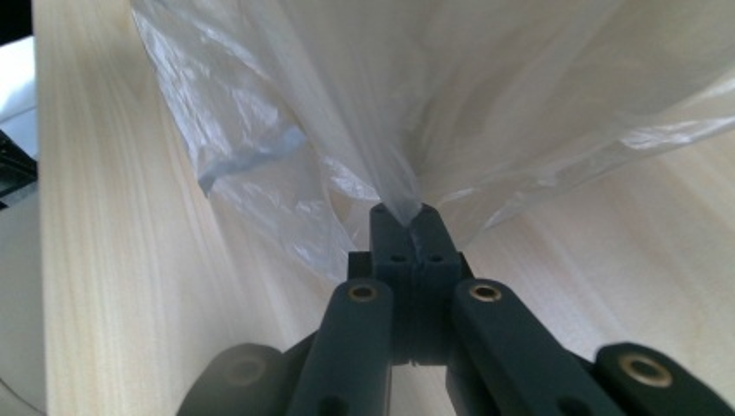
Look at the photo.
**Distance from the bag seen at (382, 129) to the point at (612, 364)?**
0.097 m

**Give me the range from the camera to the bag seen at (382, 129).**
0.132 m

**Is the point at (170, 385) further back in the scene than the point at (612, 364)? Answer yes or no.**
yes

